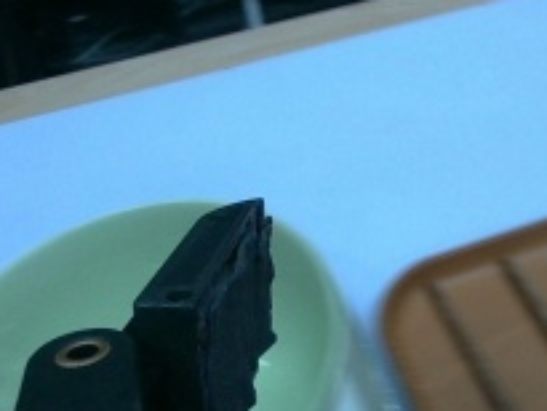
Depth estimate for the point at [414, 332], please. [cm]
22.4 centimeters
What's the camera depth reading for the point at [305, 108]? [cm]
36.5 centimeters
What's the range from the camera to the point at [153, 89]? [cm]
41.5 centimeters
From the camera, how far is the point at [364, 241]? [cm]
27.2 centimeters
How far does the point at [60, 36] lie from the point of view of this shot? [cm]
184.5 centimeters
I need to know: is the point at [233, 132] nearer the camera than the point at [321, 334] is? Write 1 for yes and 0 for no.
0
